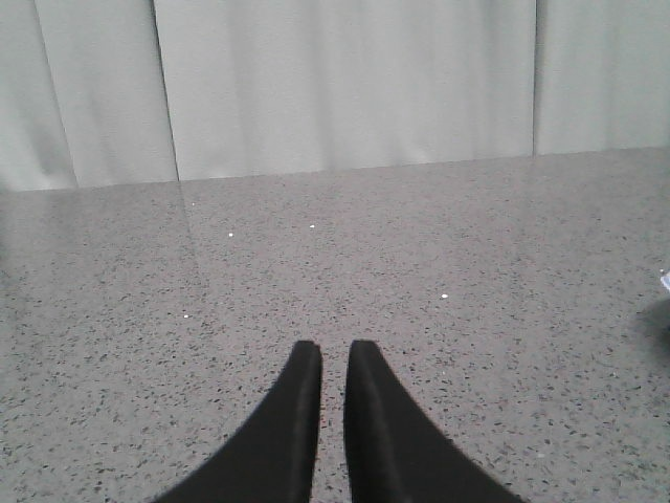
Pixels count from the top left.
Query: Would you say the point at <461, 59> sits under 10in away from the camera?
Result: Nope
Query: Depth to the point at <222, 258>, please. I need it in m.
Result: 0.411m or so.
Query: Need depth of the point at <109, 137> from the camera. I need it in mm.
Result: Estimated at 595mm.
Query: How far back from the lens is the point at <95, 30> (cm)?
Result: Roughly 55.1cm from the viewpoint.
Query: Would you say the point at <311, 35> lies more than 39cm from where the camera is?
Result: Yep
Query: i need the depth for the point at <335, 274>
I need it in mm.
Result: 374mm.
